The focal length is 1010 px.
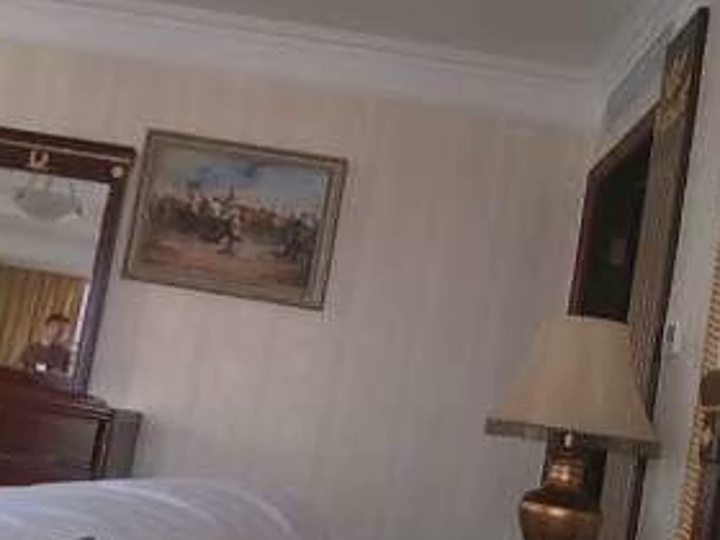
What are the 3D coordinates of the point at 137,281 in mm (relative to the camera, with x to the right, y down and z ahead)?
(-852, 45, 3811)

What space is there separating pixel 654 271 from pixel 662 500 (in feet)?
2.201

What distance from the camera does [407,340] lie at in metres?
3.804

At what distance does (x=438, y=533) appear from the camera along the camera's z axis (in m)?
3.683

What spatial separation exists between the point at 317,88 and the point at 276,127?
0.722 ft

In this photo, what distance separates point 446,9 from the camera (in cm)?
362.2

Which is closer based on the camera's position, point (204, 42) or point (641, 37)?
point (641, 37)

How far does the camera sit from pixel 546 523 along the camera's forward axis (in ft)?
7.989

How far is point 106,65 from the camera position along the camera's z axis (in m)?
3.952

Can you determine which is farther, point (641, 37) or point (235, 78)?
point (235, 78)

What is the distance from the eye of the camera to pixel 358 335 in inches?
149.71

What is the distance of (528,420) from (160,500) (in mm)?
1303

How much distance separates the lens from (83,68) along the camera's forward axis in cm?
394.8

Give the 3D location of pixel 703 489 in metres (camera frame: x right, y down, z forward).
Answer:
(0.676, 0.437, 2.020)

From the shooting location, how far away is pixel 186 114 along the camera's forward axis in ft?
12.883

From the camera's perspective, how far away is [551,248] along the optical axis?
12.721ft

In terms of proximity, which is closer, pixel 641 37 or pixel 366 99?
pixel 641 37

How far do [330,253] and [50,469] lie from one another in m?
1.308

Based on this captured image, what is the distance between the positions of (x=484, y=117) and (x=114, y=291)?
5.147ft

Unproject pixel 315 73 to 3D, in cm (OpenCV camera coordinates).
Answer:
(-18.1, -76.1, 396.7)

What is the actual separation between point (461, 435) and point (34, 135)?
6.462 feet
